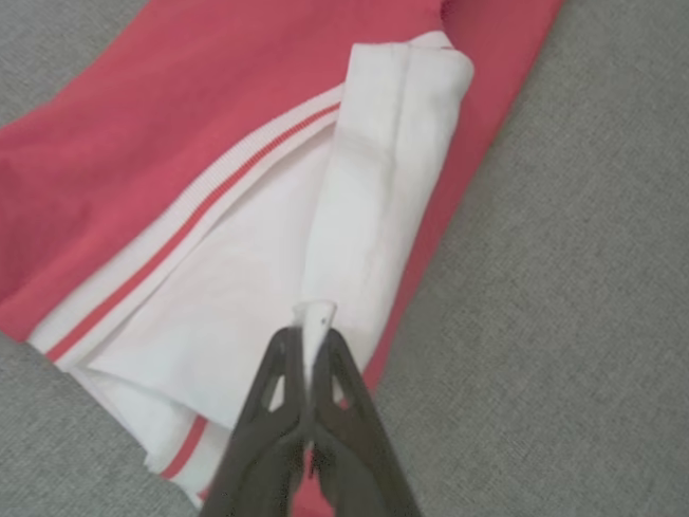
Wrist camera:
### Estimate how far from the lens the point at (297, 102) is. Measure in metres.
Approximately 0.198 meters

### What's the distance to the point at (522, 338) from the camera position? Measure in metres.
Approximately 0.196 meters

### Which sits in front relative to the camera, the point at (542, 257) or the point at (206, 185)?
The point at (206, 185)

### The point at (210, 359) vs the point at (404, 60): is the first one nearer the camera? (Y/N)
Y

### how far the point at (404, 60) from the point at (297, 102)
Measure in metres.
Approximately 0.043 meters

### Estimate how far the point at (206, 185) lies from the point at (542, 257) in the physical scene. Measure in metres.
Approximately 0.131 meters

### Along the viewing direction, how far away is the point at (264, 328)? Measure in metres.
Approximately 0.152 meters

